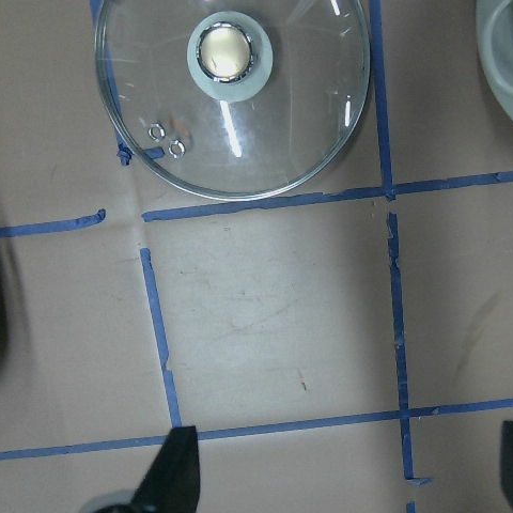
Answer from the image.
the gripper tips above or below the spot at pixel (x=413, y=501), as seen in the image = above
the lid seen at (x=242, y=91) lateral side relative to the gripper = left
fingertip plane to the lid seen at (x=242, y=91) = 0.263 m
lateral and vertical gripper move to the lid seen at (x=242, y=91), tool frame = 0.066 m to the left, then 0.167 m up
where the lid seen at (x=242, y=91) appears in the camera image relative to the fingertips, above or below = above
